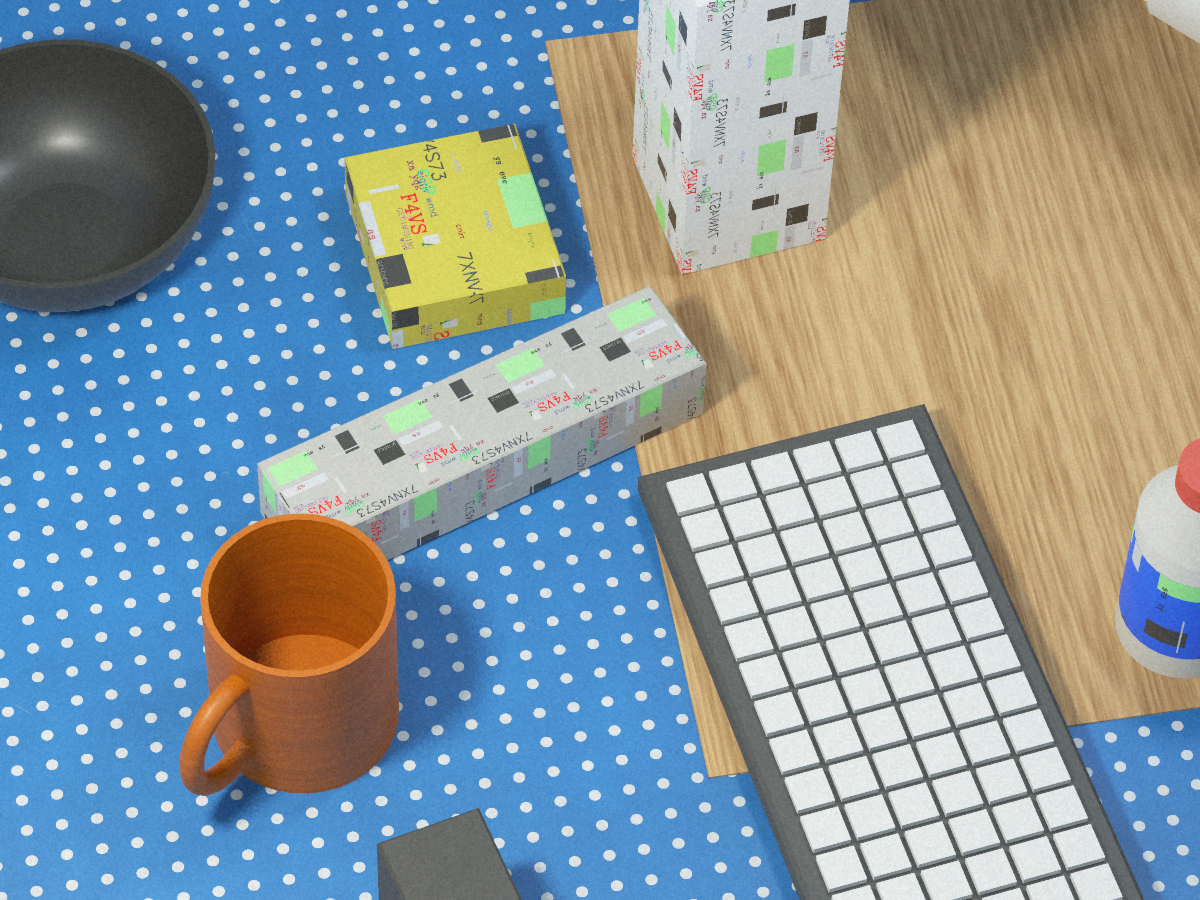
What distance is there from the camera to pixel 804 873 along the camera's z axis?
1813mm

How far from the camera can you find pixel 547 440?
1.905 metres

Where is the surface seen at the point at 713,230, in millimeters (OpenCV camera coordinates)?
(50, -96, 1980)

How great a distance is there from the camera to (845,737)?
184.6cm

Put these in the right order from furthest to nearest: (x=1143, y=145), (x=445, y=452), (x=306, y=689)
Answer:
(x=1143, y=145), (x=445, y=452), (x=306, y=689)

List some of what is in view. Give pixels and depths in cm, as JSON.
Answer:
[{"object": "bowl", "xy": [94, 173], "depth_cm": 202.1}]

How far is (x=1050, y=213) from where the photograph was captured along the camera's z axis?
202.5cm

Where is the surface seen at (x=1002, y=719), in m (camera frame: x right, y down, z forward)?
(0.165, 0.111, 1.856)

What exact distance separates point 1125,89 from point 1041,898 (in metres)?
0.437

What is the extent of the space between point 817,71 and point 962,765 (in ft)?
0.992

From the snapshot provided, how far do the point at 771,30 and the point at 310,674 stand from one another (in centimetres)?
33.8

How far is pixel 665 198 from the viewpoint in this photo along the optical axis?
1.993 m

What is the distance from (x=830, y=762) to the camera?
1.843 m

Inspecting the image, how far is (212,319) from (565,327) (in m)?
0.163

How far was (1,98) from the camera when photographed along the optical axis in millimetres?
2010

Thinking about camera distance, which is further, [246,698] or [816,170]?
[816,170]

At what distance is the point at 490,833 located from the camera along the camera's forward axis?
5.830 feet

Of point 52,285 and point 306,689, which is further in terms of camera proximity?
point 52,285
